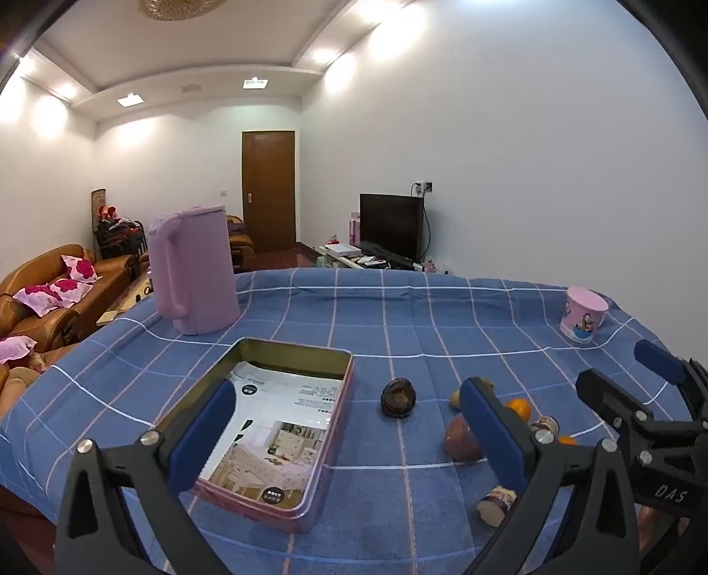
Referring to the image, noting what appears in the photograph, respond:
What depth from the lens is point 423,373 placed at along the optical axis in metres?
0.338

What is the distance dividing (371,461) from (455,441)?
7.8 centimetres

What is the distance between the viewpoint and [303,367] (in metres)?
0.332

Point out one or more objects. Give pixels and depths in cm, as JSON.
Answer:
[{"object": "open tin", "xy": [341, 389], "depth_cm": 24.6}]

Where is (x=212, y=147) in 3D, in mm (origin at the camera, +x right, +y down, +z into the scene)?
(-2083, -2408, 3319)

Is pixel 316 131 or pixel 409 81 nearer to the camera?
pixel 409 81

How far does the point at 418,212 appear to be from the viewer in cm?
162.6

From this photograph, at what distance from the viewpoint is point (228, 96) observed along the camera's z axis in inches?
120.79

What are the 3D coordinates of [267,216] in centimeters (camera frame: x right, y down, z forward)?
(-128.7, -141.3, 415.6)

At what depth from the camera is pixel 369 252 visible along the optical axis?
7.313 feet

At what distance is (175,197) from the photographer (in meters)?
3.324

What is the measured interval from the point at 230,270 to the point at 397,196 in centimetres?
157.0

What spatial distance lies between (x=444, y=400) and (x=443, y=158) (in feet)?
5.428

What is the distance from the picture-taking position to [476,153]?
123.7 cm

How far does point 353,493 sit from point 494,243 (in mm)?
1451

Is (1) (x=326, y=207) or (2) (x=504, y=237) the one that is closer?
(2) (x=504, y=237)

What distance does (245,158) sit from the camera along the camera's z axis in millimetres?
3638

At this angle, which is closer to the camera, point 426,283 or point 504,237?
point 426,283
